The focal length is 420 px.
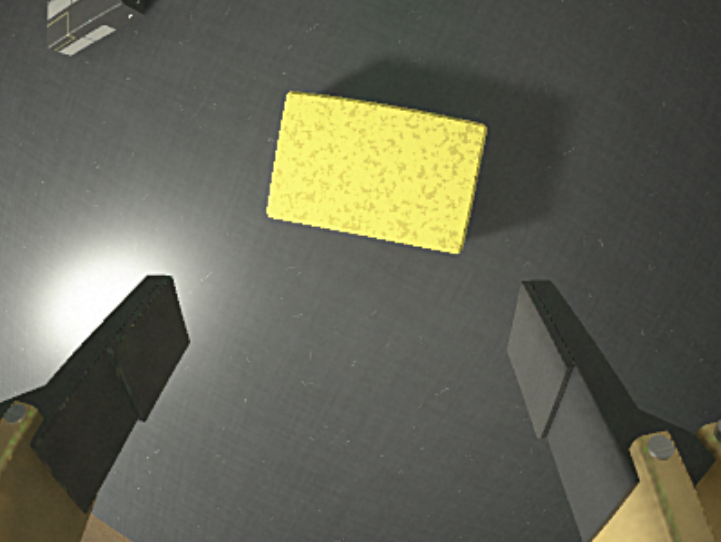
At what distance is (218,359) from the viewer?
0.292 m

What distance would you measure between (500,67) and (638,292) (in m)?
0.179

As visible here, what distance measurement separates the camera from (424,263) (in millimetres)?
258

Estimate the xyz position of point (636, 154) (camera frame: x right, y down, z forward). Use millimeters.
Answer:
(182, -75, 225)

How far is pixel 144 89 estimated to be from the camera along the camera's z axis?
0.254m

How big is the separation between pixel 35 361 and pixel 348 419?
0.321 metres

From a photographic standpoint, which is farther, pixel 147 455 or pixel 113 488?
pixel 113 488

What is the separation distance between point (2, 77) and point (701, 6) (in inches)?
23.88

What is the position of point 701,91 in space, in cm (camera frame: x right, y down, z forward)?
(24.3, -12.6, 20.6)

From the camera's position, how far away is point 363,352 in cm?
27.6

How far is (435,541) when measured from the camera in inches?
12.24

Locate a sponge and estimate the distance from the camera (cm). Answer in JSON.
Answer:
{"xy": [375, 171], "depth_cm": 21.8}

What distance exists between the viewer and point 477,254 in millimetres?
253

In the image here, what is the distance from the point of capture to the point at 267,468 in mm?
310

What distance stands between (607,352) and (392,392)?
0.515 feet

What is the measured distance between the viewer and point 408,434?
11.31 inches
